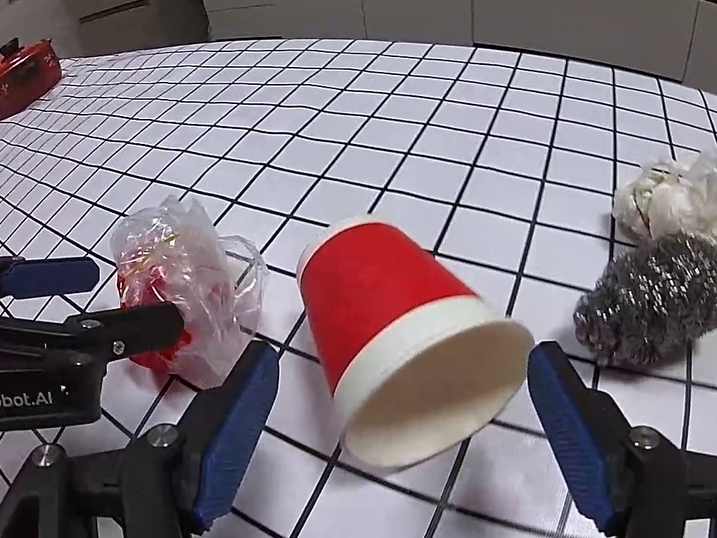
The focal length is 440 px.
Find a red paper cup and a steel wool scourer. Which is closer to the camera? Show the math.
Red paper cup: at (404, 327), depth ≈ 11.8 cm
Steel wool scourer: at (653, 306), depth ≈ 14.5 cm
Compare the depths: 11.8 < 14.5
Closer: red paper cup
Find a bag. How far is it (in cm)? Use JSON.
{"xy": [184, 277], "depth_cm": 16.4}
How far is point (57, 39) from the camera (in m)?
1.857
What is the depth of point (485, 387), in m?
0.143
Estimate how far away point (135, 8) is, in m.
1.669
